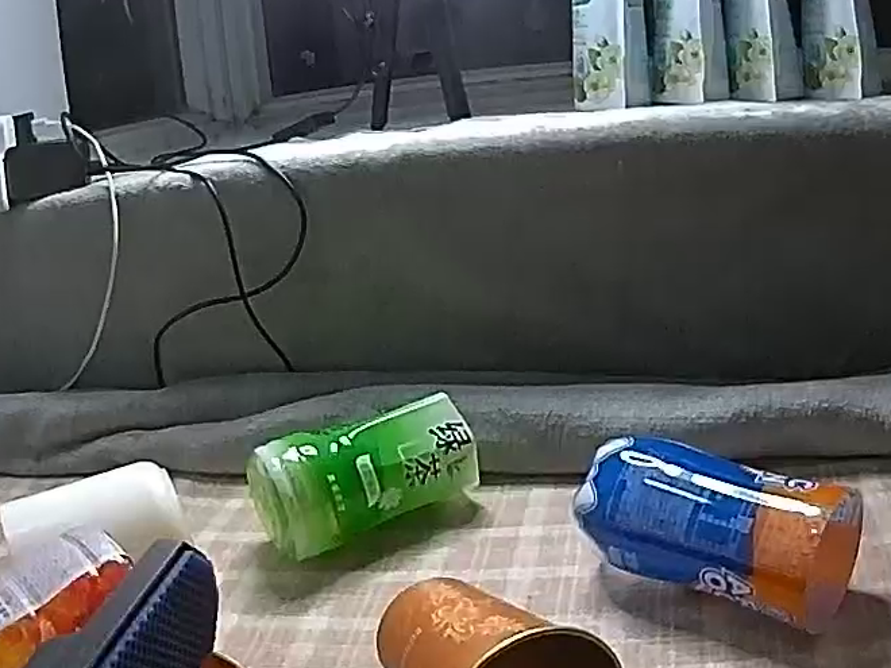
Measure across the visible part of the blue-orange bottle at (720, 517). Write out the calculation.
True size ≈ 5.9 cm
Endpoints: (697, 592), (737, 463)
Size in the image = sqrt((737 - 697)^2 + (592 - 463)^2) = 135 px
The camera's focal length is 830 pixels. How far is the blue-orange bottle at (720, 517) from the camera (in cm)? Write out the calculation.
Depth = focal length * true size / size in the image = 830 * 5.9 / 135 = 36.3 cm
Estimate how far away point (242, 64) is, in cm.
124.4
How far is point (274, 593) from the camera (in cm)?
40.3
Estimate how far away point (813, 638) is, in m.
0.333
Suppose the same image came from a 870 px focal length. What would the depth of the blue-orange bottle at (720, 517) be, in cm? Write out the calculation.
Depth = focal length * true size / size in the image = 870 * 5.9 / 135 = 38.0 cm
